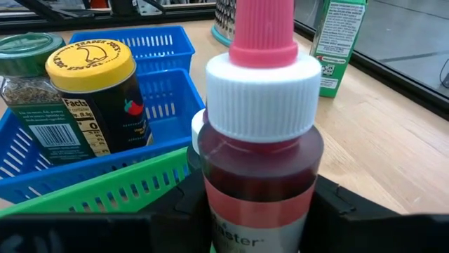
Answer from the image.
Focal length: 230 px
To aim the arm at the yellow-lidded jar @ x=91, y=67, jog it 9 centimetres left and 4 centimetres up.
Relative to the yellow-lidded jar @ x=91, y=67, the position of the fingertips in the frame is lower.
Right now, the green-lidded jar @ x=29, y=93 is 16 centimetres from the gripper tips.
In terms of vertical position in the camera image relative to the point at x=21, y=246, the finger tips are further up.
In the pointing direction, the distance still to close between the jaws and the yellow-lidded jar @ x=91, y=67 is 4 centimetres.
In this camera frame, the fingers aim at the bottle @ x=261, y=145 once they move up.
